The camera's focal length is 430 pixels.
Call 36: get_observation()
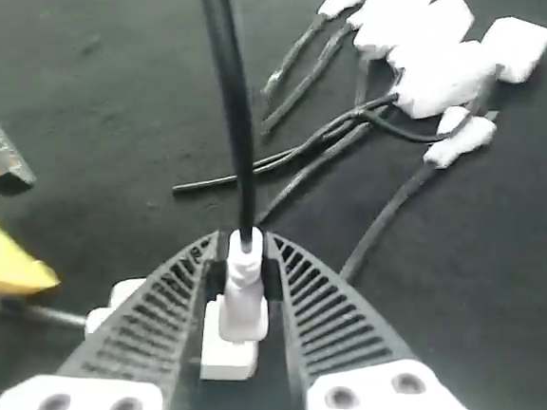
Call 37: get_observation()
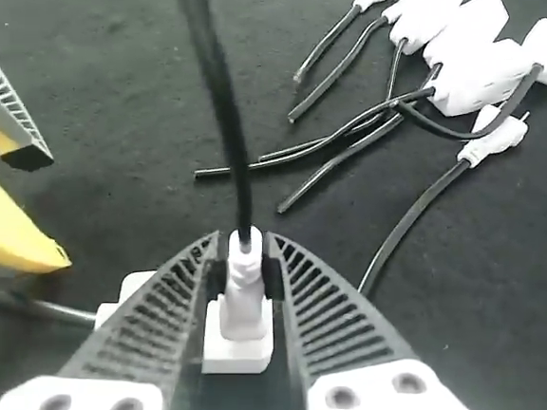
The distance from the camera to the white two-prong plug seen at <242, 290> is 4.8 inches.
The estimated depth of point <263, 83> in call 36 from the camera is 10.0 inches.
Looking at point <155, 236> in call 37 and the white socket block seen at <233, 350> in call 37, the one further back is point <155, 236> in call 37.
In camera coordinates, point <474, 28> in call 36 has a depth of 11.7 inches.
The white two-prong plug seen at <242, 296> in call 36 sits 4.8 inches from the camera.
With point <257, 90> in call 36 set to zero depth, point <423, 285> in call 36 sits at -2.8 inches.
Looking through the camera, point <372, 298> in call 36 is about 6.9 inches away.
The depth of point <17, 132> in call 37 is 6.4 inches.
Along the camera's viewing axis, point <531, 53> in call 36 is 10.0 inches out.
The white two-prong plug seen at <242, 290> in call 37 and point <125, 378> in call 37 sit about 1.8 inches from each other.
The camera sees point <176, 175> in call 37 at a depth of 7.7 inches.
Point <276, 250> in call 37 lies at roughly 4.7 inches from the camera.
